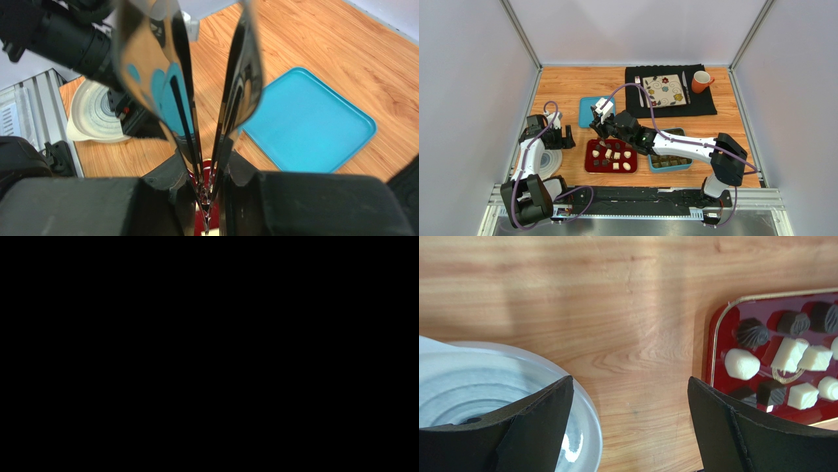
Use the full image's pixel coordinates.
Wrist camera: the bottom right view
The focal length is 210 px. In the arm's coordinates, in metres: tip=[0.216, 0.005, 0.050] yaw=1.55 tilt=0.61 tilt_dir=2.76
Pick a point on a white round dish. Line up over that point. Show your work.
White round dish: pixel (478, 383)
Where the gripper would land: (618, 361)
Gap right in the picture ≈ -0.109 m
Gap up in the picture ≈ -0.005 m
Picture right, in the arm's axes = (cos(yaw), sin(yaw)) = (cos(1.55), sin(1.55)) = (0.021, 1.000)
Picture up, in the arm's axes = (-sin(yaw), cos(yaw)) = (-1.000, 0.021)
Move = gap right · picture right + gap up · picture up = -0.109 · (0.021, 1.000) + (-0.005) · (-1.000, 0.021) = (0.003, -0.109) m
Goal = tip + move = (0.216, 0.005) + (0.003, -0.109) = (0.219, -0.104) m
Distance to move = √(0.003² + (-0.109)²) = 0.109 m
Lined up before the move (within 0.02 m)? 0.109 ≥ 0.02, so no
